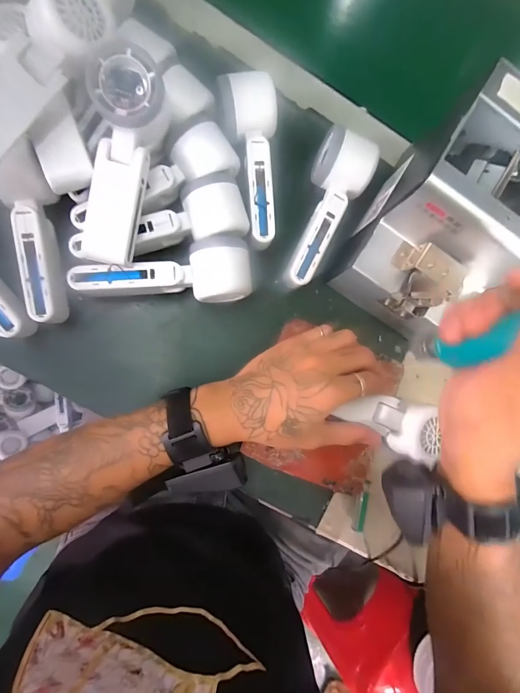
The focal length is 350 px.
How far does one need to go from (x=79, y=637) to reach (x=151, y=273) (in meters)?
0.285

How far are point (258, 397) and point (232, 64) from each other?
0.359m

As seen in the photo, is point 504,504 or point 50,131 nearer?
point 504,504

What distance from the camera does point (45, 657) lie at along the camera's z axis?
0.734 feet

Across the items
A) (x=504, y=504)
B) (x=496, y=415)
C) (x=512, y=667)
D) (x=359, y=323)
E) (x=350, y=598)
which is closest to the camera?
(x=496, y=415)

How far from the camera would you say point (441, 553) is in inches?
10.88

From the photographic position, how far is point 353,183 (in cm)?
35.2

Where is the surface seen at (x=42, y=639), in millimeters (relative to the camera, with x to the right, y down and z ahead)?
(-147, 197, 233)

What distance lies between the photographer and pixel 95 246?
0.980ft

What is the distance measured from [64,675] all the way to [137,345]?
0.815ft

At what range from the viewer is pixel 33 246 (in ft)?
0.996

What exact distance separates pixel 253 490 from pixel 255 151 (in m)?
0.352

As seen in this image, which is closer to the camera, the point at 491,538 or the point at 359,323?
the point at 491,538

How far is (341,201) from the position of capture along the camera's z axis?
34.9 cm

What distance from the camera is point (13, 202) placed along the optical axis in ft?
1.008

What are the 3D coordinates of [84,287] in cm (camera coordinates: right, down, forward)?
(-15.9, -5.3, 31.3)

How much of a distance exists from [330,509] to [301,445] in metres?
0.133

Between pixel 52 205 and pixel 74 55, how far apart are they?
12.7 centimetres

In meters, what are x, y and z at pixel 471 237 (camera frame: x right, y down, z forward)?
(0.170, -0.088, 0.279)

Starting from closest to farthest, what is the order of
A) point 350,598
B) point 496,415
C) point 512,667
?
point 496,415, point 512,667, point 350,598

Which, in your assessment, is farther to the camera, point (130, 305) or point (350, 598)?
point (350, 598)

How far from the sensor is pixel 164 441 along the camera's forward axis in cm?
28.4

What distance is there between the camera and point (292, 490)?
0.385 meters
